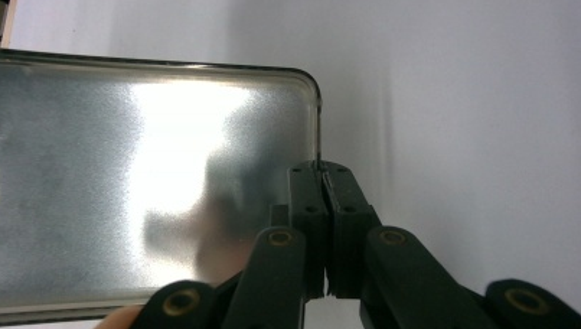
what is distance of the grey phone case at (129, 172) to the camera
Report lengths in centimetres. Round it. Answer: 11 cm or so.
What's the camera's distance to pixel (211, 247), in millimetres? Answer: I'd say 111 mm.
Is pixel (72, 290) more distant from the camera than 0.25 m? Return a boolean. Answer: False
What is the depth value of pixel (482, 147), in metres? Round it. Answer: Somewhere near 0.12 m.
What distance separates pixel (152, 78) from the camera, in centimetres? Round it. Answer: Roughly 10 cm from the viewpoint.
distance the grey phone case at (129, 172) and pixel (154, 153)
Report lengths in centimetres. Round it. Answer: I'd say 1 cm.
